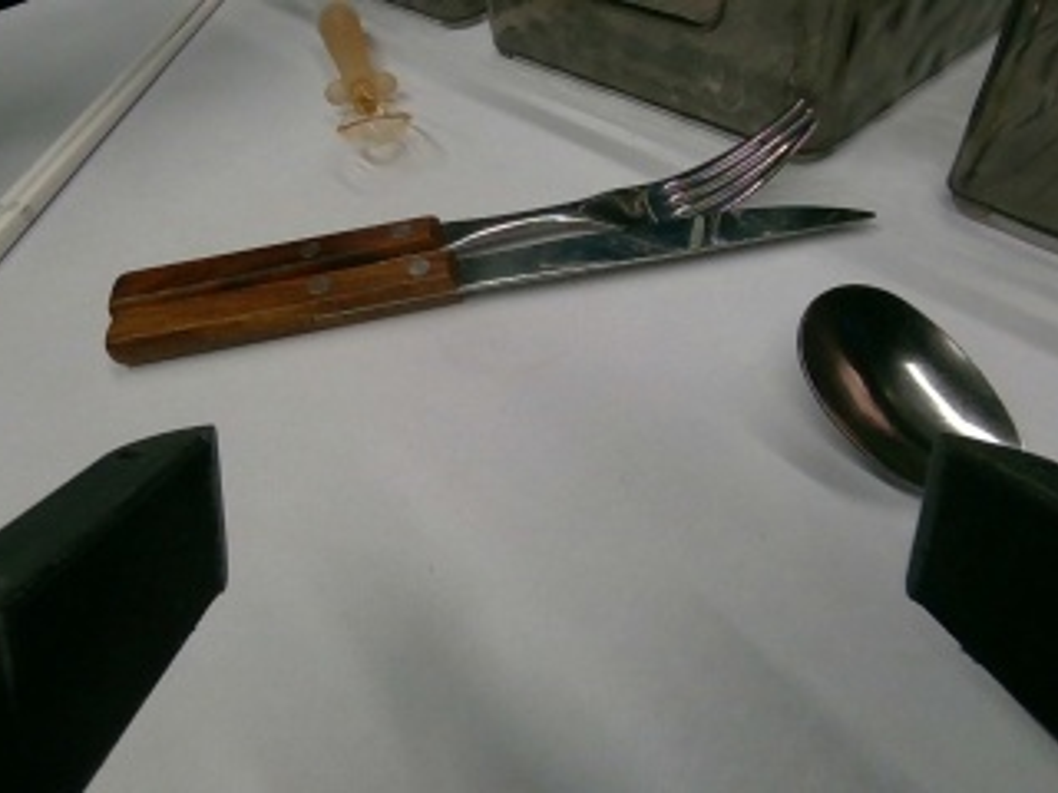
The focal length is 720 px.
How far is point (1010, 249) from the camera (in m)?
0.17
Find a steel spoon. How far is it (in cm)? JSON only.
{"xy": [897, 378], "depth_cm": 13.4}
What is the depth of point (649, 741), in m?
0.12
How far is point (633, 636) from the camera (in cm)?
12.6
